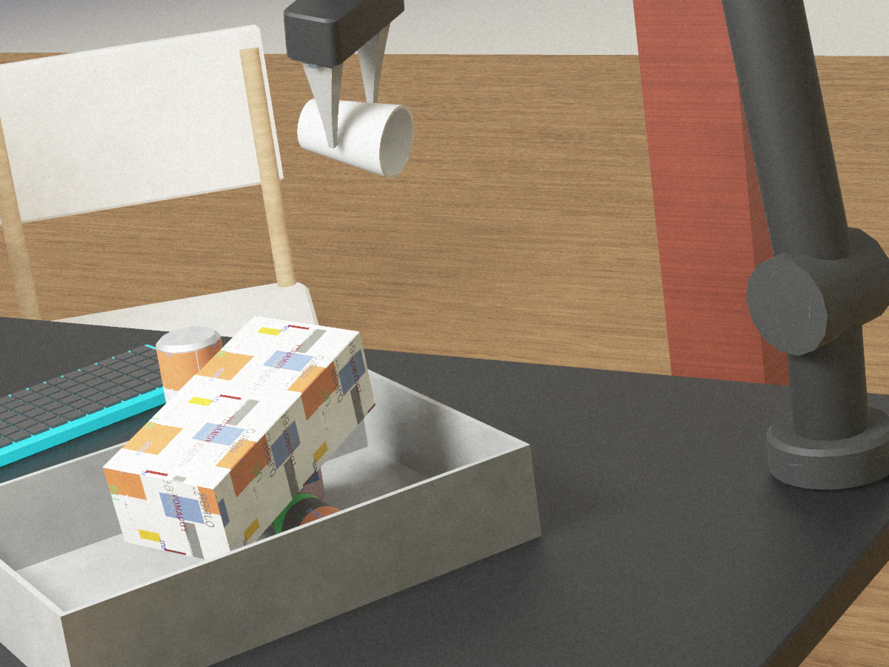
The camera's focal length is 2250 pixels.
The vector from the box near (241, 438) to the surface at (455, 508) has a length of 0.17 m.
The distance between the lens and the box near (241, 438) is 1.61 m.
In the real scene, the surface at (183, 434) and the cup near (362, 135) are separated by 0.48 m, point to point.
The distance between the lens and the surface at (183, 434) is 1.62 m.
Going straight from the surface at (674, 379) to the surface at (725, 379) covers 0.95 m.
The surface at (458, 74) is farther from the camera than the cup near (362, 135) by 4.58 m.
